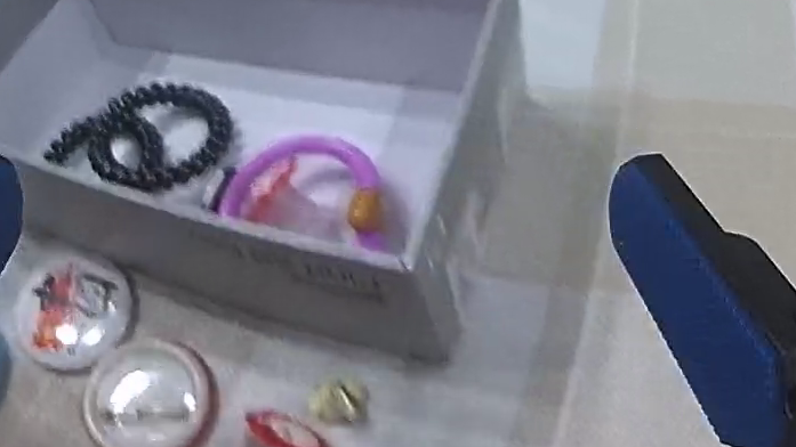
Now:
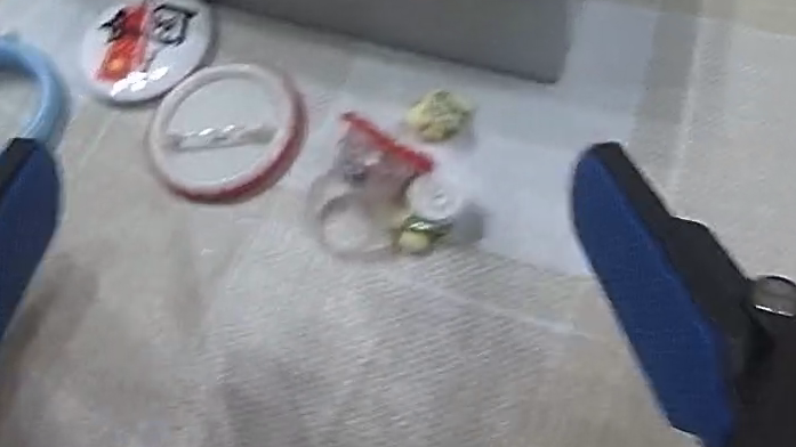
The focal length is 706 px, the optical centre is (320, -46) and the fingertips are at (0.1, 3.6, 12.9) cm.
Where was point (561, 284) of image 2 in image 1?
out of view
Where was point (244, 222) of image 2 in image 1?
out of view
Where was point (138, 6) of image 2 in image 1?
[64, 273]
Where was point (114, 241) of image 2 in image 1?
out of view
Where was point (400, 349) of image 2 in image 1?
out of view
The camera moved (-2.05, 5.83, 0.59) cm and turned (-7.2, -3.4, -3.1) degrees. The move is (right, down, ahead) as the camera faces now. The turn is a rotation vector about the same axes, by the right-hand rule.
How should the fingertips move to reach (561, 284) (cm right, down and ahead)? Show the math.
Same point in image 1: out of view, so can't triangulate
Depth by eye ≈ 12.9 cm
Right of the camera ≈ 5.0 cm
Down from the camera ≈ 6.9 cm
From the fingertips = (right, down, depth) - fingertips = (5.0, 6.9, 12.9) - (0.1, 3.6, 12.9) = (4.9, 3.3, 0.0) cm
Between the fingers? no
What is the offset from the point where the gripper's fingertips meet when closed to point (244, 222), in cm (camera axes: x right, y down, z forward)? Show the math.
Same point in image 1: out of view, so can't triangulate
Depth by eye ≈ 15.9 cm
Right of the camera ≈ -1.8 cm
Down from the camera ≈ 6.4 cm
From the fingertips = (right, down, depth) - fingertips = (-1.8, 6.4, 15.9) - (0.1, 3.6, 12.9) = (-1.9, 2.8, 3.0) cm
Between the fingers? no
